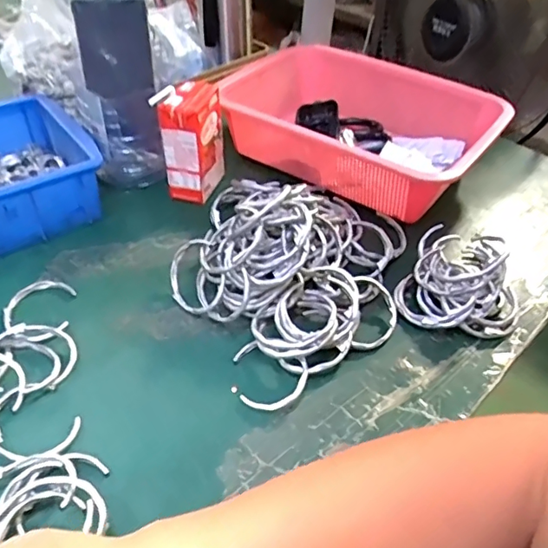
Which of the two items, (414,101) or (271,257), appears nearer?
(271,257)

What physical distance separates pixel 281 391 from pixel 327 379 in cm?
3.8

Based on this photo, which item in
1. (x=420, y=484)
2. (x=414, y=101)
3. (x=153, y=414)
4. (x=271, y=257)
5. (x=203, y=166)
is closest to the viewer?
(x=420, y=484)

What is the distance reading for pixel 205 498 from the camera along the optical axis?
0.34 meters

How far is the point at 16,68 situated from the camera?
59.5cm

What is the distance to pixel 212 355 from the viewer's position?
0.43m

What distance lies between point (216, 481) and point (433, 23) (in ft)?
2.35

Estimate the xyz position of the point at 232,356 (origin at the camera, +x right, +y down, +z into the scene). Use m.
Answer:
(-0.033, 0.066, 0.424)

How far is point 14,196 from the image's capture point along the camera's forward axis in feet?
1.56

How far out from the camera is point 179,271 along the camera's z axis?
48.1 cm

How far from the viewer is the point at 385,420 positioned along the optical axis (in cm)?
38.8

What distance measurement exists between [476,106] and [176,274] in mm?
387

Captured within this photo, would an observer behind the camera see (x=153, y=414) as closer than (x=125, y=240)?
Yes

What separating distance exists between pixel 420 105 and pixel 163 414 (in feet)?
1.59

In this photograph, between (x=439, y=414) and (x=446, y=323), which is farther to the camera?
(x=446, y=323)

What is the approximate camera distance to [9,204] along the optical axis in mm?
476

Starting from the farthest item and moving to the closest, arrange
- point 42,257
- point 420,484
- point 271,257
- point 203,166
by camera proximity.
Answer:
point 203,166 > point 42,257 > point 271,257 > point 420,484

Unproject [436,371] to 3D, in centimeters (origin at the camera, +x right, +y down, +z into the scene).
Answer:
(13.0, 7.8, 42.3)

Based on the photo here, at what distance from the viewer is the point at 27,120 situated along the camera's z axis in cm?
59.6

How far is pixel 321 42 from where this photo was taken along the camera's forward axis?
0.71 metres

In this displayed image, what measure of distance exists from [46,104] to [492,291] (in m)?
0.50

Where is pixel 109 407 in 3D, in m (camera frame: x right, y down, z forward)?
(-0.121, 0.098, 0.388)

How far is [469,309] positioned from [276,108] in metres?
0.38
